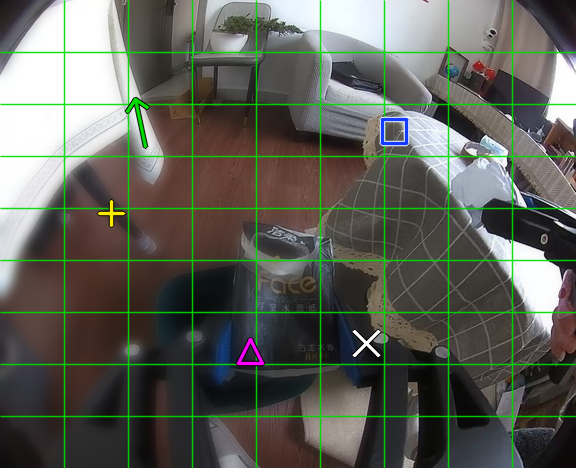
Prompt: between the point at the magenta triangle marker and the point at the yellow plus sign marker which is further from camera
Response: The point at the yellow plus sign marker.

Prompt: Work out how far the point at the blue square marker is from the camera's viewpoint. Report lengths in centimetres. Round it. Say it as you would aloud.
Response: Twenty-six centimetres.

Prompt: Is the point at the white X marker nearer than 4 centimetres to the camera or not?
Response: No.

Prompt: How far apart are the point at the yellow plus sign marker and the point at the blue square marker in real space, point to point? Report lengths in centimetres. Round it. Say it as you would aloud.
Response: Sixty-two centimetres.

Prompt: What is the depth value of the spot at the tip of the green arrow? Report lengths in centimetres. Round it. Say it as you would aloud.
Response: Twenty-seven centimetres.

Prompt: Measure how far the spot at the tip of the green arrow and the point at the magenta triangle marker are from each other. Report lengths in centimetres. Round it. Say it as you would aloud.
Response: Forty-four centimetres.

